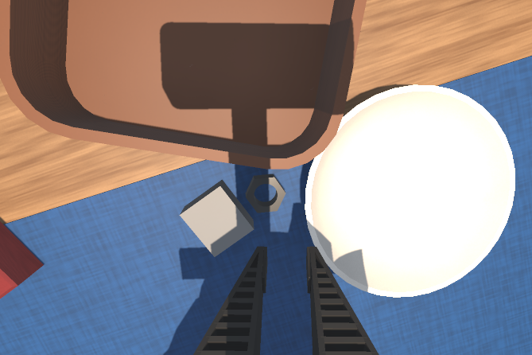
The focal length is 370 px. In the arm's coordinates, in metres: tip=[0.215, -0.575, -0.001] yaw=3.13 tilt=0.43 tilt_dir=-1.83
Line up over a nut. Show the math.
Nut: at (269, 204)
Spot straight below the gripper: (274, 208)
Gap right in the image ≈ -0.004 m
Gap up in the image ≈ 0.005 m
Image right, in the arm's axes = (cos(yaw), sin(yaw)) = (cos(3.13), sin(3.13)) = (-1.000, 0.012)
Image up, in the arm's axes = (-sin(yaw), cos(yaw)) = (-0.012, -1.000)
Move = gap right × image right + gap up × image up = -0.004 × (-1.000, 0.012) + 0.005 × (-0.012, -1.000) = (0.004, -0.005) m
Target = tip + move = (0.215, -0.575) + (0.004, -0.005) = (0.219, -0.580) m
Distance to move = √(0.004² + (-0.005)²) = 0.006 m
Lined up to begin with (within 0.02 m)? 0.006 < 0.02, so yes
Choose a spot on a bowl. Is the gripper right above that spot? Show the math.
Bowl: at (410, 191)
Spot straight below the gripper: (274, 208)
Gap right in the image ≈ 0.080 m
Gap up in the image ≈ 0.010 m
Image right, in the arm's axes = (cos(yaw), sin(yaw)) = (cos(3.13), sin(3.13)) = (-1.000, 0.012)
Image up, in the arm's axes = (-sin(yaw), cos(yaw)) = (-0.012, -1.000)
Move = gap right × image right + gap up × image up = 0.080 × (-1.000, 0.012) + 0.010 × (-0.012, -1.000) = (-0.080, -0.009) m
Target = tip + move = (0.215, -0.575) + (-0.080, -0.009) = (0.135, -0.584) m
Distance to move = √((-0.080)² + (-0.009)²) = 0.081 m
Lined up (within 0.02 m)? 0.081 ≥ 0.02, so no
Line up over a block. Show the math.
Block: at (218, 218)
Spot straight below the gripper: (274, 208)
Gap right in the image ≈ -0.031 m
Gap up in the image ≈ 0.001 m
Image right, in the arm's axes = (cos(yaw), sin(yaw)) = (cos(3.13), sin(3.13)) = (-1.000, 0.012)
Image up, in the arm's axes = (-sin(yaw), cos(yaw)) = (-0.012, -1.000)
Move = gap right × image right + gap up × image up = -0.031 × (-1.000, 0.012) + 0.001 × (-0.012, -1.000) = (0.031, -0.001) m
Target = tip + move = (0.215, -0.575) + (0.031, -0.001) = (0.246, -0.576) m
Distance to move = √(0.031² + (-0.001)²) = 0.031 m
Lined up to begin with (within 0.02 m)? 0.031 ≥ 0.02, so no
